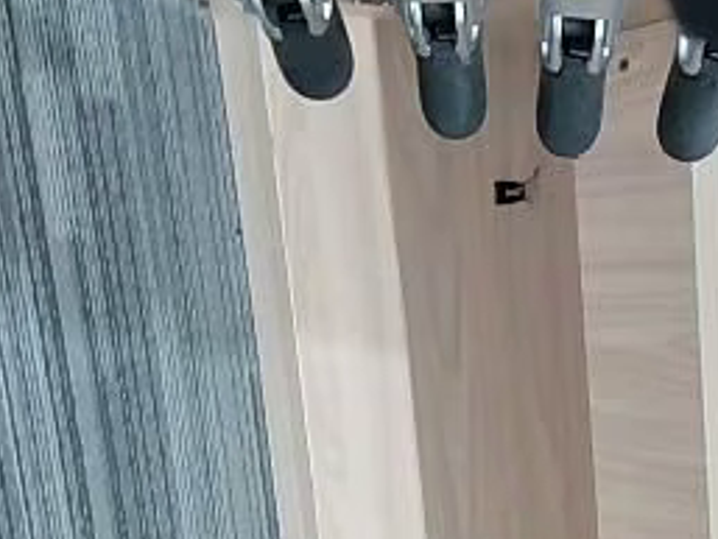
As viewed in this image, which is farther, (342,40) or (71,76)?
(71,76)

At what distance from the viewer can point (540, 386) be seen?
0.809 m

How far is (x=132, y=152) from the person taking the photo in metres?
0.677

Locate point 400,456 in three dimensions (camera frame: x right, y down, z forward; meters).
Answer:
(0.035, 0.155, 0.718)

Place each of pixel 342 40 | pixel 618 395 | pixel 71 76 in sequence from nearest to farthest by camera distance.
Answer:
pixel 342 40, pixel 71 76, pixel 618 395

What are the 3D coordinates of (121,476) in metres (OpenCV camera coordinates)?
(-0.169, 0.152, 0.667)

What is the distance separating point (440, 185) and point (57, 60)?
11.48 inches

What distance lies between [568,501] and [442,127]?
70.8 cm

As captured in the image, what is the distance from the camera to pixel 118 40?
2.211 feet

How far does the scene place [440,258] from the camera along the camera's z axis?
2.437 ft

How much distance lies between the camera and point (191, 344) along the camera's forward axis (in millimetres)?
698

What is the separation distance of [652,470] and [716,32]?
2.660ft

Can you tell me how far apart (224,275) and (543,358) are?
30.2 cm

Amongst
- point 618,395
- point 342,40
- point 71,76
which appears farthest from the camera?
point 618,395

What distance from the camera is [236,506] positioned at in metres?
0.715

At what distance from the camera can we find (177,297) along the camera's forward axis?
0.693 meters

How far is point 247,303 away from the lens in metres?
0.721

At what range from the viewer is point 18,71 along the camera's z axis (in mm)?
638

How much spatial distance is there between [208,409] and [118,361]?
3.05 inches

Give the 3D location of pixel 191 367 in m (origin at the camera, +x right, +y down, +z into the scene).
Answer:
(-0.125, 0.076, 0.697)

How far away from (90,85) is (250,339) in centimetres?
21.5

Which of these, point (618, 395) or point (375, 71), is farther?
point (618, 395)
